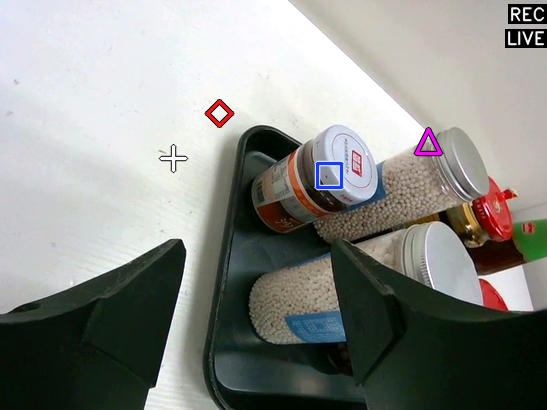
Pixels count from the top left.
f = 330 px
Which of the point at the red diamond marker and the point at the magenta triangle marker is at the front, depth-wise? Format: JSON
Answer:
{"estimate": "point at the magenta triangle marker"}
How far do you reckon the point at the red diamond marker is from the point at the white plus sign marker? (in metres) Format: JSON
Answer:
{"estimate_m": 0.075}
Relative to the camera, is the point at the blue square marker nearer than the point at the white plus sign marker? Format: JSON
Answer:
{"estimate": true}
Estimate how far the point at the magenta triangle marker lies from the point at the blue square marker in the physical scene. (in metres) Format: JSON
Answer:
{"estimate_m": 0.092}
